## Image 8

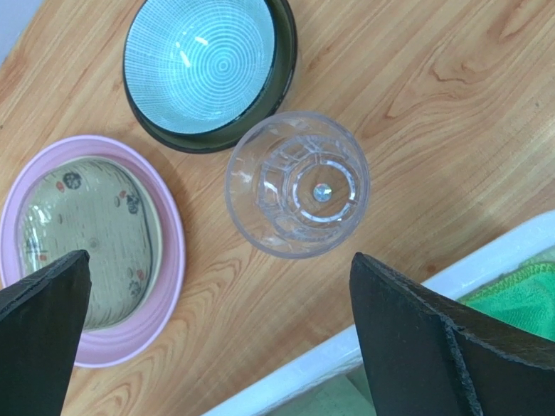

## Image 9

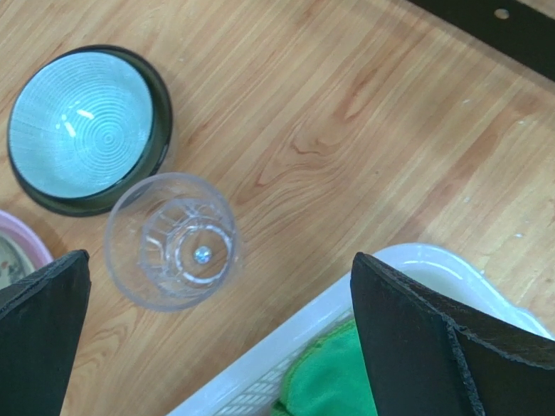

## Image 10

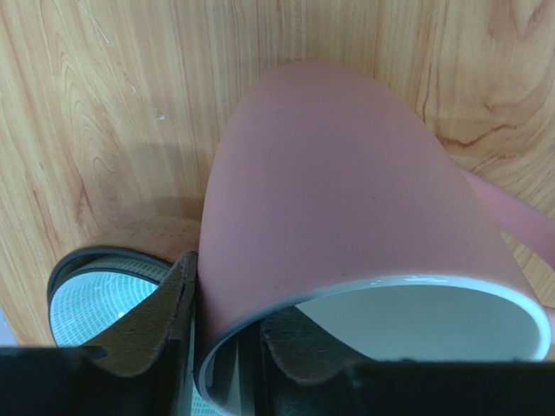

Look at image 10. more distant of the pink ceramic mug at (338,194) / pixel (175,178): Pixel (175,178).
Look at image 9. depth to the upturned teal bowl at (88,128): 361 millimetres.
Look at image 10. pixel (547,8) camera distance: 153 millimetres.
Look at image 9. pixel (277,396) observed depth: 298 millimetres.
